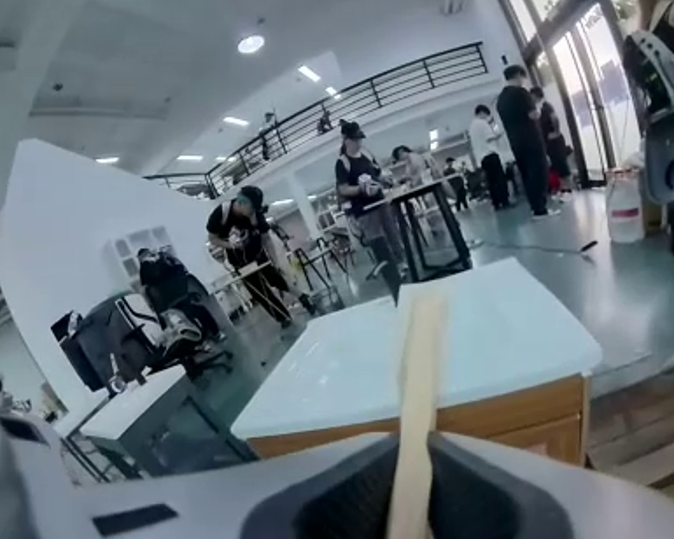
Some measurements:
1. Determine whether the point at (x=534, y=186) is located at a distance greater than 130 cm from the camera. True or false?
true
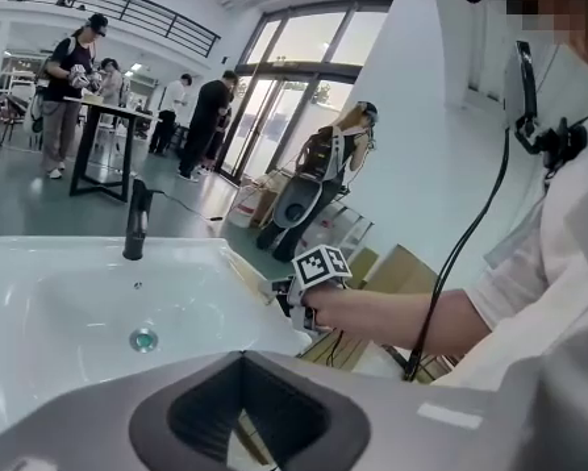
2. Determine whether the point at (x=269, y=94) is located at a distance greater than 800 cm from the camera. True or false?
false
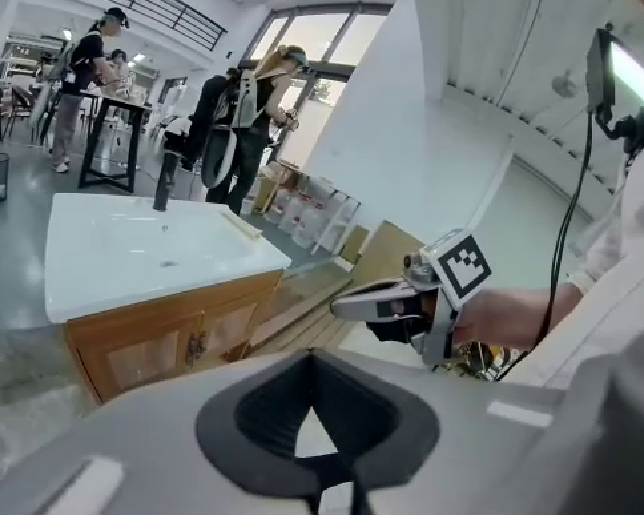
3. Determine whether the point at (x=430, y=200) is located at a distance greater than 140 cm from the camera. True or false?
true
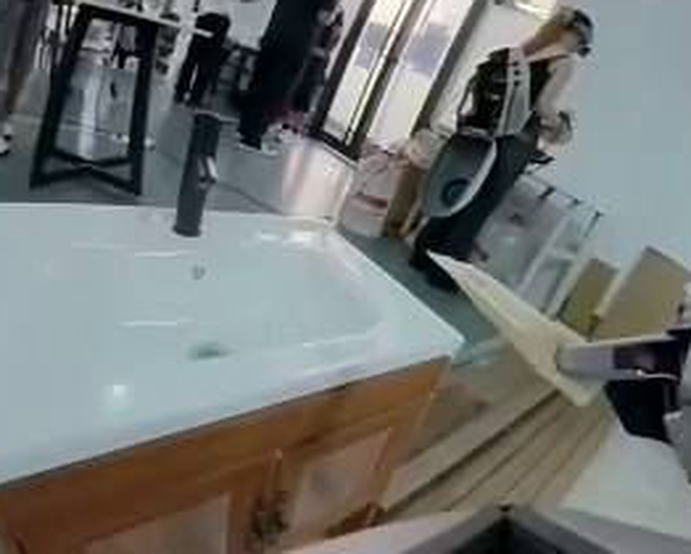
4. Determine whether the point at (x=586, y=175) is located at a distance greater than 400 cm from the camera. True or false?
false
